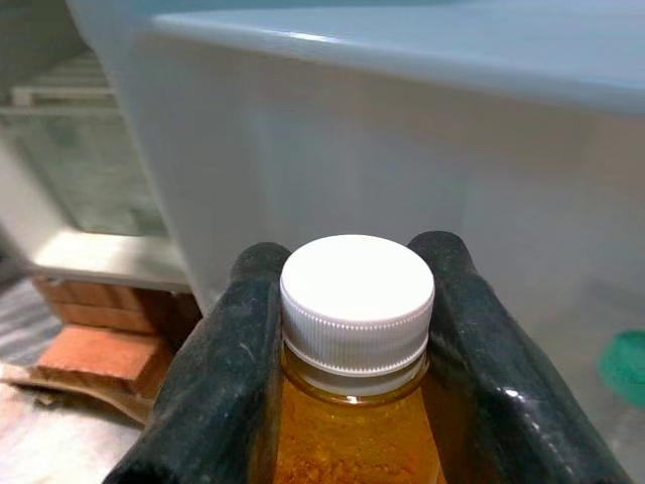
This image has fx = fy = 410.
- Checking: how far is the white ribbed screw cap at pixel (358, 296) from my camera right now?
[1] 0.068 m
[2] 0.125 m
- 1
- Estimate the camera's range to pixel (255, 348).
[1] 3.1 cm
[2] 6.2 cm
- 2
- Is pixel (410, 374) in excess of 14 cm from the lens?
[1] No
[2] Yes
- 1
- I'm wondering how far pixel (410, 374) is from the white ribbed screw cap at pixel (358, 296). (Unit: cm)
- 1.8 cm
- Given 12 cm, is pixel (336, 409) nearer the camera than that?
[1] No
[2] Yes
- 2
